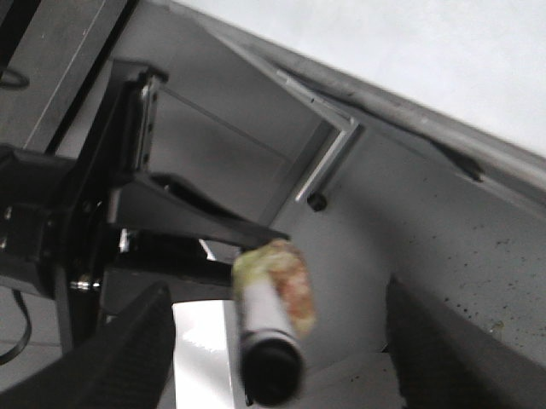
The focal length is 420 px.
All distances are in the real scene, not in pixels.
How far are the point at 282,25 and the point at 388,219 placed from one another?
94.8 cm

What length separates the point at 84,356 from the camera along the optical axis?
7.9cm

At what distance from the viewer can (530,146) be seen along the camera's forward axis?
222mm

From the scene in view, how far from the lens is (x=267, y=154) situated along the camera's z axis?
50.55 inches

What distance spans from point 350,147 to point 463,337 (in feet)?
4.395

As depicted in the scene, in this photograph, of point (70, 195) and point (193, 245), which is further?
point (193, 245)

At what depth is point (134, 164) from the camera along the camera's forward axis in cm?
19.9

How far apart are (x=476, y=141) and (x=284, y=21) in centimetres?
20.7

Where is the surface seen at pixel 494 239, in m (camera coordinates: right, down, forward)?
(0.530, 0.108, 1.024)

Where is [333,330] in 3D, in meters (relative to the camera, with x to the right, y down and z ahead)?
(0.173, 0.406, 1.264)

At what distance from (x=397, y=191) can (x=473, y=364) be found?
1.221 meters

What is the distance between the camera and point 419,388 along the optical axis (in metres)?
0.089

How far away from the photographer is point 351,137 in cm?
137.2

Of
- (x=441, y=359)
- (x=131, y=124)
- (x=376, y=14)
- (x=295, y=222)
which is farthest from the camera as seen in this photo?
(x=295, y=222)

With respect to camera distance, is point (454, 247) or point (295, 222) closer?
point (454, 247)

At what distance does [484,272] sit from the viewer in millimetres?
1021

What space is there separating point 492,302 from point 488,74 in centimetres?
91.7

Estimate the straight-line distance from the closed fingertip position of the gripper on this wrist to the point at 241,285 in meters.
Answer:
0.020

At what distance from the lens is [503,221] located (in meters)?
1.021

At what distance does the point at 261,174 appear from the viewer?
4.335 feet

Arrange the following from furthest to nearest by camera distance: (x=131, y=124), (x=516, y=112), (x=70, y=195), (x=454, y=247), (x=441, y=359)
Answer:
(x=454, y=247) → (x=516, y=112) → (x=131, y=124) → (x=70, y=195) → (x=441, y=359)

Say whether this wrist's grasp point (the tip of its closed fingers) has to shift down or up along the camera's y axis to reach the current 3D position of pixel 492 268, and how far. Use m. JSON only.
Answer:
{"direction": "down", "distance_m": 0.144}

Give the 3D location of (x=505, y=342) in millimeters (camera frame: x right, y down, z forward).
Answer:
(517, 331, 951)

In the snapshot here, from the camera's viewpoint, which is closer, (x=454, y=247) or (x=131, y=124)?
(x=131, y=124)

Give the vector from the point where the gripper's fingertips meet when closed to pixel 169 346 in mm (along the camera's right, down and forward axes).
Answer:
(-28, 6, -11)

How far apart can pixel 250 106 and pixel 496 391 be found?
1130 millimetres

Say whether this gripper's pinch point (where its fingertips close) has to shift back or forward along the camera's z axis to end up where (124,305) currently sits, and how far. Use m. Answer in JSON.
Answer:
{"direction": "forward", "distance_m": 0.062}
